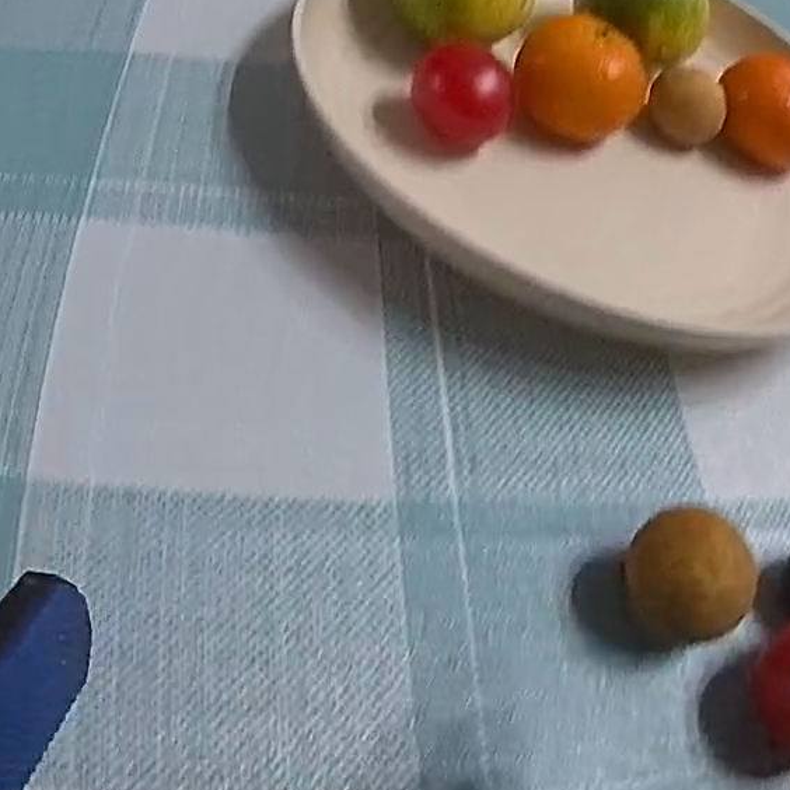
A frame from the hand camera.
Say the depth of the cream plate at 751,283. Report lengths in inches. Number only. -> 10.6
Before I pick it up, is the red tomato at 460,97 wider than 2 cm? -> Yep.
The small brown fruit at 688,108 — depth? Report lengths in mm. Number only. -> 292
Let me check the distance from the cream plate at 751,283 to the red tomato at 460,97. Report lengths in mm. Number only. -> 111
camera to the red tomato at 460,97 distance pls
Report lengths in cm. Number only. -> 25.8
